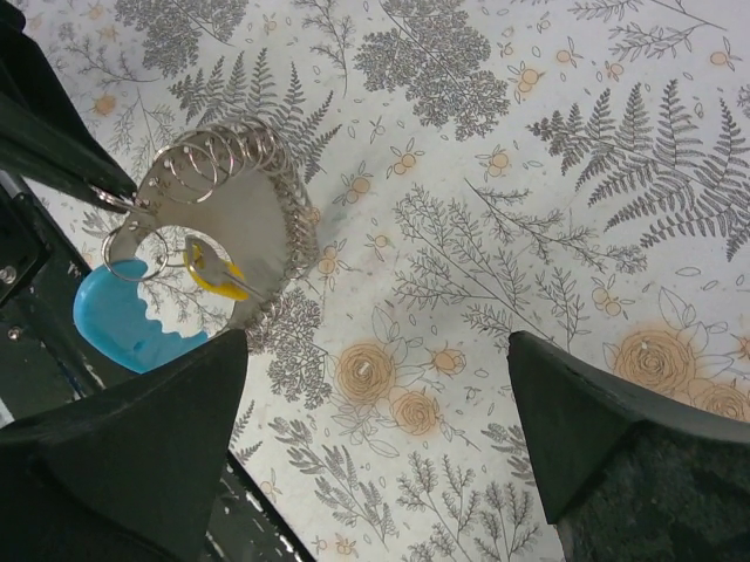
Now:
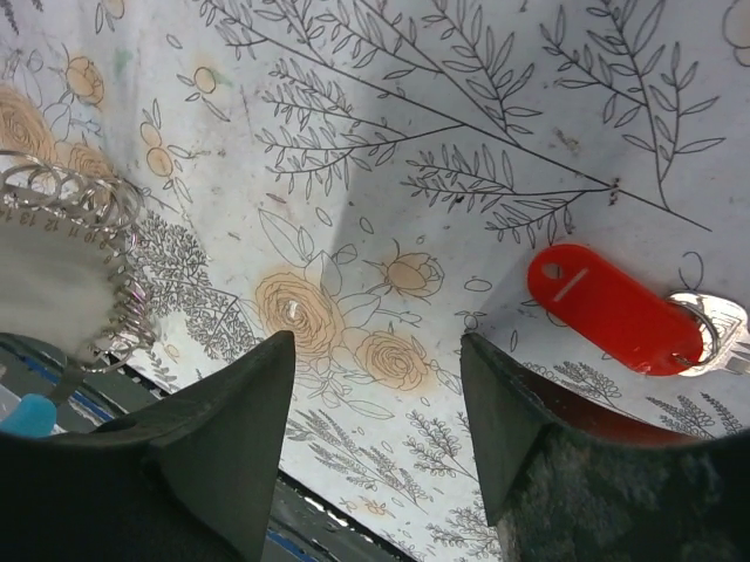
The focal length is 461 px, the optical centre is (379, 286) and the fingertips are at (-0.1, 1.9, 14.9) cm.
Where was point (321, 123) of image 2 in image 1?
[432, 278]
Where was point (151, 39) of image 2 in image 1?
[362, 216]
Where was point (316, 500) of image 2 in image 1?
[290, 539]
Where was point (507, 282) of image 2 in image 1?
[496, 374]
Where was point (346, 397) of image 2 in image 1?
[370, 437]
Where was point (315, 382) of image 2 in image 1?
[352, 422]
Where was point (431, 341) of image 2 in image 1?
[445, 402]
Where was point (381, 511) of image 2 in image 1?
[348, 550]
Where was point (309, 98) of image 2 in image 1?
[431, 266]
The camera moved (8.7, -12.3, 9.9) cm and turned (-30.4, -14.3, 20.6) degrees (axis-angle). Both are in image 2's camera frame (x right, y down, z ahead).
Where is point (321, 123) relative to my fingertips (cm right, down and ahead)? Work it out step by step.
In image 1: (432, 278)
Lens distortion: small
With the camera's turn undone = (432, 278) rotated by (30.4, 14.3, -20.6) degrees = (517, -51)
Disparity in x = 517 - 321 = 196 px
Pixels from centre = 517 - 379 = 138 px
Depth = (focal length * move right - pixels from centre * move ahead) / disparity = (461 * 8.7 - 138 * 9.9) / 196 = (4010.7 - 1366.2) / 196 = 2644.5 / 196 = 13.5 cm
Right of the camera = (x - centre x) * depth / focal length = (321 - 379) * 13.5 / 461 = -1.7 cm
Down from the camera = (y - centre y) * depth / focal length = (123 - 286) * 13.5 / 461 = -4.8 cm
Offset = (right, down, depth) - fingertips = (-1.7, -4.8, 13.5) - (-0.1, 1.9, 14.9) = (-1.6, -6.7, -1.4) cm
Between the fingers? no
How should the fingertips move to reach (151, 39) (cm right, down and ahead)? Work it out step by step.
In image 1: (362, 216)
Lens distortion: small
With the camera's turn undone = (362, 216) rotated by (30.4, 14.3, -20.6) degrees = (406, -96)
Disparity in x = 406 - 151 = 255 px
Pixels from centre = 406 - 379 = 27 px
Depth = (focal length * move right - pixels from centre * move ahead) / disparity = (461 * 8.7 - 27 * 9.9) / 255 = (4010.7 - 267.3) / 255 = 3743.4 / 255 = 14.7 cm
Right of the camera ≈ -7.4 cm
Down from the camera ≈ -8.0 cm
Offset = (right, down, depth) - fingertips = (-7.4, -8.0, 14.7) - (-0.1, 1.9, 14.9) = (-7.3, -9.9, -0.2) cm
Between the fingers? no
